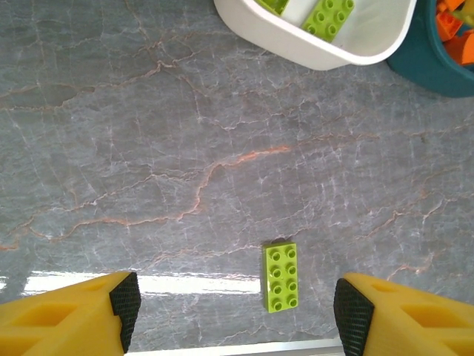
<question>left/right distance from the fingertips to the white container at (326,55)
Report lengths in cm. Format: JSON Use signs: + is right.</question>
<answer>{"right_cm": 6.8}</answer>
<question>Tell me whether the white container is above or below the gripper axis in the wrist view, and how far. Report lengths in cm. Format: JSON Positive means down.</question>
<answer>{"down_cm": -6.0}</answer>
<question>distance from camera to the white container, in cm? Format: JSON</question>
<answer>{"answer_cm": 22.4}</answer>
